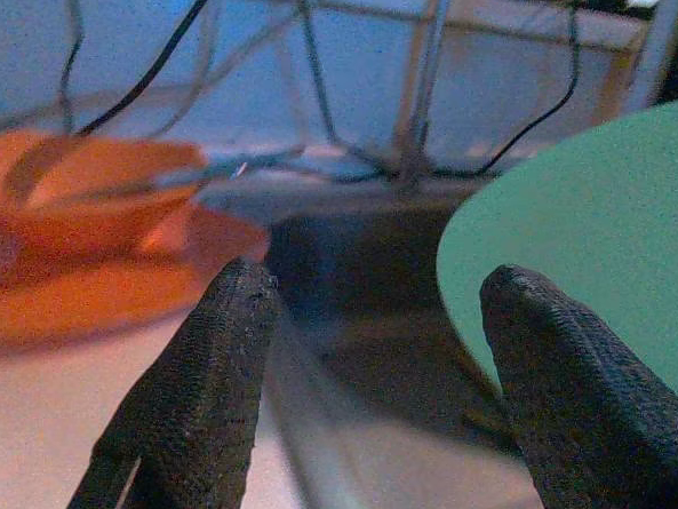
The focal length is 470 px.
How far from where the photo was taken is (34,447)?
0.18m

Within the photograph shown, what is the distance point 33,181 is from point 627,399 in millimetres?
417

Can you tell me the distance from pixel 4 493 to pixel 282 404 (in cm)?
11.1

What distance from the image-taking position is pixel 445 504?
19.2 centimetres

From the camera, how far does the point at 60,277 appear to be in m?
0.29

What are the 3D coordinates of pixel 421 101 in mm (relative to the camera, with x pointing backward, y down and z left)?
(-549, -181, -97)

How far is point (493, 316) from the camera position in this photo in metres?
0.10

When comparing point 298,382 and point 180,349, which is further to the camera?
point 298,382

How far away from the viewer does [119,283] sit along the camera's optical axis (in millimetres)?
299

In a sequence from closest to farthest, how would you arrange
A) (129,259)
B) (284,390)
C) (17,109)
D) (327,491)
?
(327,491) → (284,390) → (129,259) → (17,109)

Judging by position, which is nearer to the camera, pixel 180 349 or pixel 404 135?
pixel 180 349

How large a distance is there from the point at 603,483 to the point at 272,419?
17.4cm

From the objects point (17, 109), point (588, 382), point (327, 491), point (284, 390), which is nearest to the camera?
point (588, 382)

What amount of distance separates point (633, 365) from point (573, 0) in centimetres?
64.1

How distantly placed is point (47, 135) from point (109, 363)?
256 millimetres

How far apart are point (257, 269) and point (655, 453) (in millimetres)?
70

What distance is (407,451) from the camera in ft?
0.71

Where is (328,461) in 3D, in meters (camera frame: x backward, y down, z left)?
(-0.201, 0.090, 0.005)

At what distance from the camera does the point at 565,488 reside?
6.9cm

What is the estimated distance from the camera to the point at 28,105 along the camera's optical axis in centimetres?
42.2

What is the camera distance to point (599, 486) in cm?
6.1

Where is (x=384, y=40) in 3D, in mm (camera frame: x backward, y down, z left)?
(-518, -239, -51)

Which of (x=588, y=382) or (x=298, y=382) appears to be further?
(x=298, y=382)
